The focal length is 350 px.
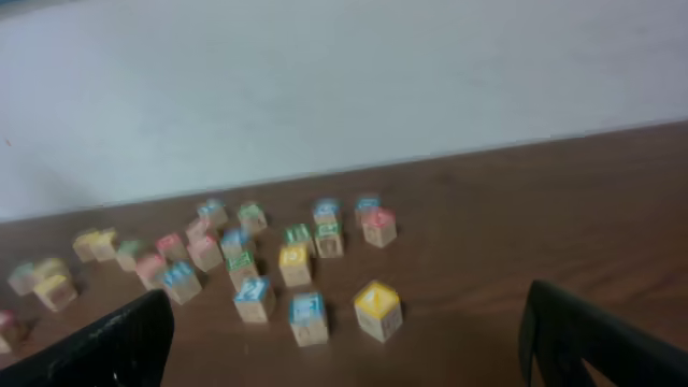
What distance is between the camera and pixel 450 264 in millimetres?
370

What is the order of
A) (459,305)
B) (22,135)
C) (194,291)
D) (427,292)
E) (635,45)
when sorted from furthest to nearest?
(22,135)
(635,45)
(194,291)
(427,292)
(459,305)

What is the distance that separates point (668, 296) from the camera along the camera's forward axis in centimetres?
28.6

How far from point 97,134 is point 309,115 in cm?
39.2

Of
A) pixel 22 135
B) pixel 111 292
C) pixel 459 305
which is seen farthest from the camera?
pixel 22 135

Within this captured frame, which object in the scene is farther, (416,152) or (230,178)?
(230,178)

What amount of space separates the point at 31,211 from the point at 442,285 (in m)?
0.83

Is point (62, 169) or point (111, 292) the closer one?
point (111, 292)

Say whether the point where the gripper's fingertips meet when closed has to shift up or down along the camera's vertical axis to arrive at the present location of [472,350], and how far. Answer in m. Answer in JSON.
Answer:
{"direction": "down", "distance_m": 0.093}

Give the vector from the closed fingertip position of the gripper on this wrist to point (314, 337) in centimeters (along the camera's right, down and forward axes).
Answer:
(-2.3, 9.6, 21.8)

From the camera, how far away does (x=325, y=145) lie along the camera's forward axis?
61.9 cm

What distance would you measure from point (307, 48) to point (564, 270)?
45.2 cm

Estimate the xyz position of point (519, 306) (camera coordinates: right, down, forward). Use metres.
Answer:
(0.159, 0.102, 0.307)

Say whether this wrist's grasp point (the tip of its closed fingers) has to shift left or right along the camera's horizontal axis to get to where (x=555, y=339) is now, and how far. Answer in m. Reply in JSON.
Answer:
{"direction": "right", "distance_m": 0.051}

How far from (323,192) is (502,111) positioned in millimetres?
326

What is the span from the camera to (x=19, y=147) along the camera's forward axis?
0.65m

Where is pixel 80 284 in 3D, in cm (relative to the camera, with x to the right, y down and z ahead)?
(-36.3, 12.9, 48.1)

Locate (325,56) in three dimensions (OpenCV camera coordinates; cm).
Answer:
(-2.4, -21.3, 54.7)

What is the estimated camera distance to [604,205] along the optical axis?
0.41 m

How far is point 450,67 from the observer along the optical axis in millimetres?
545

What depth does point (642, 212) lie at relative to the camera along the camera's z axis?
38.2 centimetres

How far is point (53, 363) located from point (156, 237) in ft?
1.82

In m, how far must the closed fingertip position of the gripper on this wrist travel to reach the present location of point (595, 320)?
0.06

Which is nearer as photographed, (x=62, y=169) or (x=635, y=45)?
(x=635, y=45)

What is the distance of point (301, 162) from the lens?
63.6 cm

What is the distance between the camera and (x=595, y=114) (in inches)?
22.34

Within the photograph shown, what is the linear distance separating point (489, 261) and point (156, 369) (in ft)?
1.13
